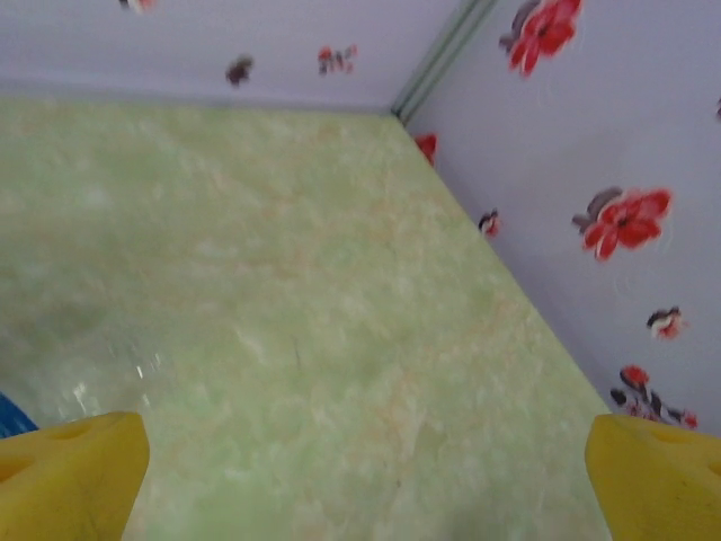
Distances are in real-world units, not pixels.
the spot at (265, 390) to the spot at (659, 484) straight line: 30.4 centimeters.
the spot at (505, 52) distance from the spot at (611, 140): 19.8 centimeters.
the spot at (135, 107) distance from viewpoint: 44.2 centimeters.
